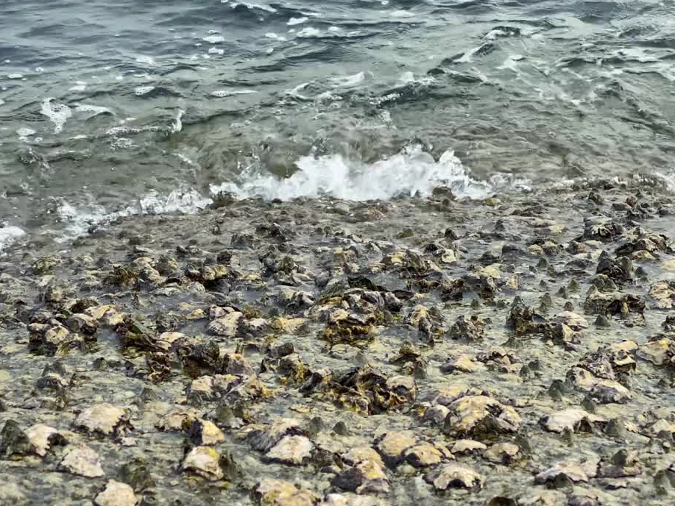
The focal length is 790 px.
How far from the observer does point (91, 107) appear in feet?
50.7

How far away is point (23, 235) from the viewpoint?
432 inches

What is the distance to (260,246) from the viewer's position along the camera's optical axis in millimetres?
9854

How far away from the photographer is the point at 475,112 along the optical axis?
604 inches

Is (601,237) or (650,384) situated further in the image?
(601,237)

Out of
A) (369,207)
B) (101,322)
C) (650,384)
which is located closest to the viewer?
(650,384)

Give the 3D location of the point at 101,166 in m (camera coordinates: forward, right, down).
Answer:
(13.25, -3.93, -1.45)

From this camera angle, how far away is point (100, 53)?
19.2 metres

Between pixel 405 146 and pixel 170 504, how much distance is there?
10293 millimetres

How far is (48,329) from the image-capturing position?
7023 mm

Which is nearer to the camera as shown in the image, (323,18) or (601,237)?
(601,237)

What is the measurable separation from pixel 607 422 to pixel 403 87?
11.9 meters

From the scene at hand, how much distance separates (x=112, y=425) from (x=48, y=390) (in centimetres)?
97

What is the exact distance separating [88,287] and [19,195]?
14.6 feet

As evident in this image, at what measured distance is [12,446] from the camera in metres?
4.90

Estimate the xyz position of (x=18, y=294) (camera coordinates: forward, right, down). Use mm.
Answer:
(8587, -3437, 448)

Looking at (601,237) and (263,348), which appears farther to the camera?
(601,237)

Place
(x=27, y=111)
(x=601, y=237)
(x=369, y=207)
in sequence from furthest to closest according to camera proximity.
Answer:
(x=27, y=111) > (x=369, y=207) > (x=601, y=237)

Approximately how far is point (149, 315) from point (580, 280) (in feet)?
14.8

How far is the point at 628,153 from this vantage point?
45.1ft

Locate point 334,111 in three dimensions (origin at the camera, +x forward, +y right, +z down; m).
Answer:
(15.26, -0.06, -2.75)

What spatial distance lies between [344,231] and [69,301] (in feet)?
12.3

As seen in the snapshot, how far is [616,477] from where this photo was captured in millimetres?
4663
